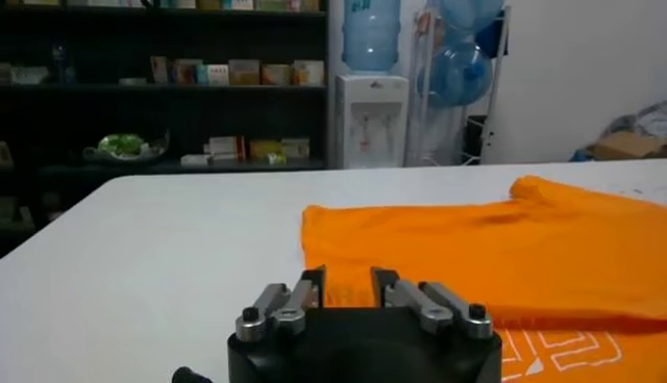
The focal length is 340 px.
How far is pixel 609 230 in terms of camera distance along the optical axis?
0.420 metres

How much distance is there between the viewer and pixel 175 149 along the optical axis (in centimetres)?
183.1

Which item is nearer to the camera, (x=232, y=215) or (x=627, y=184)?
(x=232, y=215)

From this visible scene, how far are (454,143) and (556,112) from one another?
0.628 meters

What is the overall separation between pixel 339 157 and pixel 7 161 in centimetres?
159.3

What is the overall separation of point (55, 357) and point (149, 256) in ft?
0.423

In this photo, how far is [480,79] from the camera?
4.769ft

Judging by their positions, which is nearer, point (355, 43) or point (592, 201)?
point (592, 201)

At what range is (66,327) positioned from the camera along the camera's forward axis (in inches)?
10.68

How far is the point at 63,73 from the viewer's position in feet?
4.926

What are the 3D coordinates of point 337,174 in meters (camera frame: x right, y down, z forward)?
(0.003, -0.033, 0.595)

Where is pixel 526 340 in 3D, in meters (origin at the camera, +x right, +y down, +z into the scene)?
(0.145, 0.111, 0.257)

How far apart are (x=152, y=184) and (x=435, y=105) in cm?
162.8

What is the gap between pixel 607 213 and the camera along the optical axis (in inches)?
18.09

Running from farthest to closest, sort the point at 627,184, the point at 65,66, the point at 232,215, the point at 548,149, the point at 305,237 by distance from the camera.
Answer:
the point at 548,149 > the point at 65,66 > the point at 627,184 > the point at 232,215 > the point at 305,237

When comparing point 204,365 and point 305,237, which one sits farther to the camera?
point 305,237

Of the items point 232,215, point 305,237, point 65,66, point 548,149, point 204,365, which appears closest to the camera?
point 204,365

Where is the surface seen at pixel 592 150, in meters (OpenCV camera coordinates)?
(1.567, -0.261, 2.068)

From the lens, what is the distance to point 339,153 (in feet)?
5.478

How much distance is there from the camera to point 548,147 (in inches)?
82.66

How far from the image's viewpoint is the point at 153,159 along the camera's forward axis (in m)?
1.677

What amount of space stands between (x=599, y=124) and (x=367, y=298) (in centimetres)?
243.2

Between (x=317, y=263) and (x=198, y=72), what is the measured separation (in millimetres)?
1615
